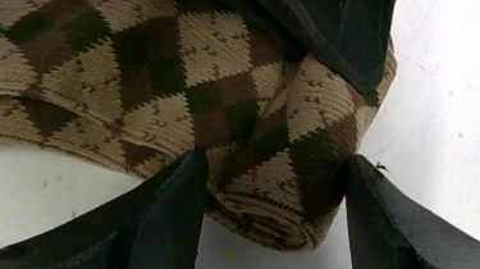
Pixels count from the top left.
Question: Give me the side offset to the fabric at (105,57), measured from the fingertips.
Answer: Roughly 5.1 centimeters left.

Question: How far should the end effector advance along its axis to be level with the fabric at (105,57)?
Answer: It's 2.4 centimeters.

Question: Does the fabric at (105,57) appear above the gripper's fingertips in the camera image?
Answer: Yes.

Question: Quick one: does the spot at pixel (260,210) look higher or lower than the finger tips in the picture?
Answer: The spot at pixel (260,210) is lower in the picture.

